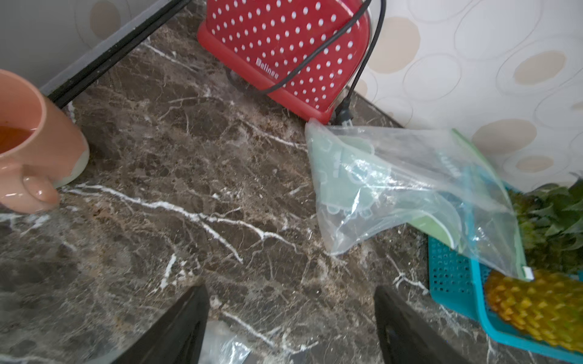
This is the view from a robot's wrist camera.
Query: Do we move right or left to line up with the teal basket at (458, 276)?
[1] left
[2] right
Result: [2] right
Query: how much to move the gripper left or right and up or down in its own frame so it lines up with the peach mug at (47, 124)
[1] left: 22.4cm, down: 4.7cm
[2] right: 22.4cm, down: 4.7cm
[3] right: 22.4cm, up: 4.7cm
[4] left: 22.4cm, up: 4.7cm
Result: [4] left: 22.4cm, up: 4.7cm
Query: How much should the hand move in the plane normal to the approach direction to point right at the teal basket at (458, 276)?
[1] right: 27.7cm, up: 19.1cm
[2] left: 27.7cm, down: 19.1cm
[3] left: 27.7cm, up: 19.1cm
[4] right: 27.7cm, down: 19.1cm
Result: [4] right: 27.7cm, down: 19.1cm
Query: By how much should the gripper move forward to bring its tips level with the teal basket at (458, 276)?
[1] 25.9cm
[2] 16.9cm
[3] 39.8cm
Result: [2] 16.9cm
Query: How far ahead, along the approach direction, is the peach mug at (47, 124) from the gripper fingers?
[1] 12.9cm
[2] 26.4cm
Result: [1] 12.9cm
